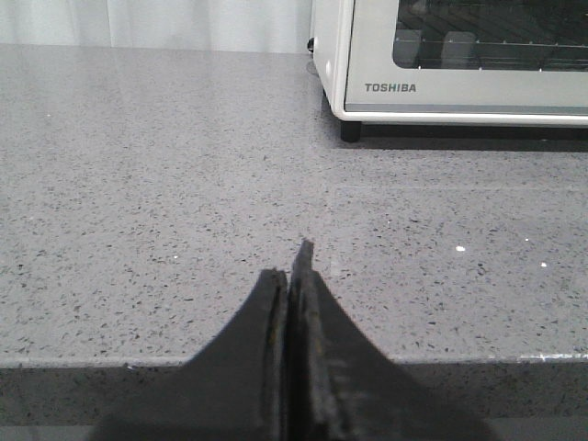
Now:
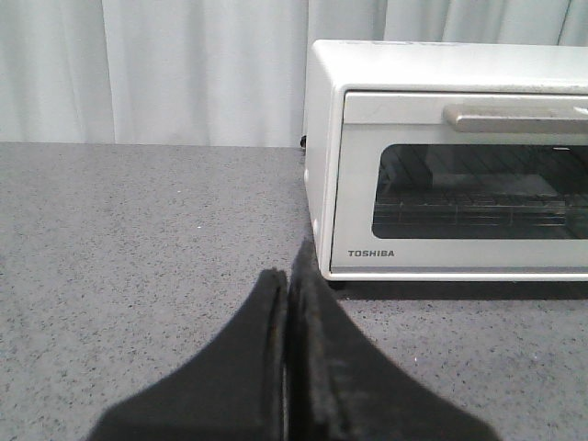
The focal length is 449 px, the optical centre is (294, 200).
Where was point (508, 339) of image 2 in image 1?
[540, 174]
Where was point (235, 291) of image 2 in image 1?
[241, 142]
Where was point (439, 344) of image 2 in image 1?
[465, 177]
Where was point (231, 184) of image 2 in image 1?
[235, 75]
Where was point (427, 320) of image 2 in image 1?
[450, 162]
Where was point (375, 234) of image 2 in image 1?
[396, 63]
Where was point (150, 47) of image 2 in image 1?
out of view
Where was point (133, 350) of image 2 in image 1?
[130, 176]
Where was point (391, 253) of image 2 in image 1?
[413, 87]
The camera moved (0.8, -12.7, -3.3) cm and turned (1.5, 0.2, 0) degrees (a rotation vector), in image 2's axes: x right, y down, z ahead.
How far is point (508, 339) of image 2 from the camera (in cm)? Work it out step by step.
In image 1: (540, 174)
Lens distortion: small
Without the rotation = (540, 174) rotated by (-1.5, -0.2, 0) degrees = (538, 186)
Shift in y = 186 - 339 = -153 px
Pixels from centre = 186 - 200 = -14 px
Depth = (focal length × move down - pixels from centre × move ahead) / shift = (449 × (-12.7) - (-14) × (-3.3)) / (-153) = (-5702.3 - 46.2) / (-153) = -5748.5 / (-153) = 37.6 cm
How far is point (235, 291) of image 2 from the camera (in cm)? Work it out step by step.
In image 1: (241, 142)
Lens distortion: small
Without the rotation = (241, 142) rotated by (-1.5, -0.2, 0) degrees = (240, 154)
Shift in y = 154 - 291 = -137 px
Pixels from centre = 154 - 200 = -46 px
Depth = (focal length × move down - pixels from centre × move ahead) / shift = (449 × (-12.7) - (-46) × (-3.3)) / (-137) = (-5702.3 - 151.8) / (-137) = -5854.1 / (-137) = 42.7 cm
